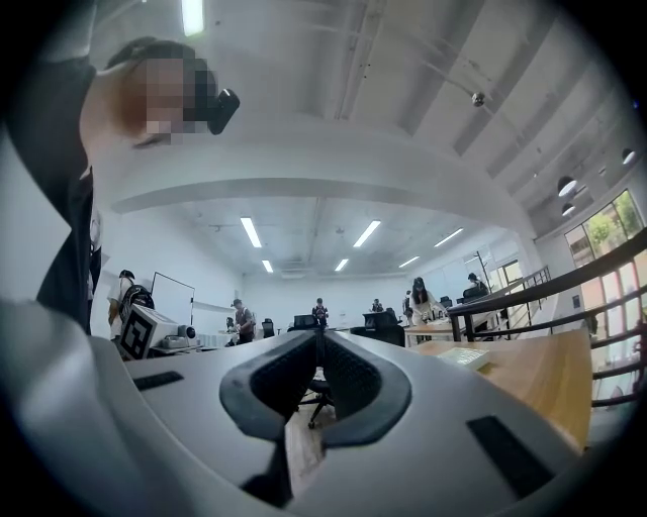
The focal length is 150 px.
Work out how far point (222, 215) is from the camera's viewpoint. Use centimetres. Round it. Don't use digits. Three hundred twenty-four centimetres
please estimate depth for point (289, 202)
Use centimetres. Round it. Don't use digits. Three hundred twenty-five centimetres
Does point (182, 278) or point (229, 182) sit farther from the camera? Point (182, 278)
Distance of point (213, 151) relative to point (182, 278) in centimetres? Round it. Don't use digits. Three hundred eighteen centimetres
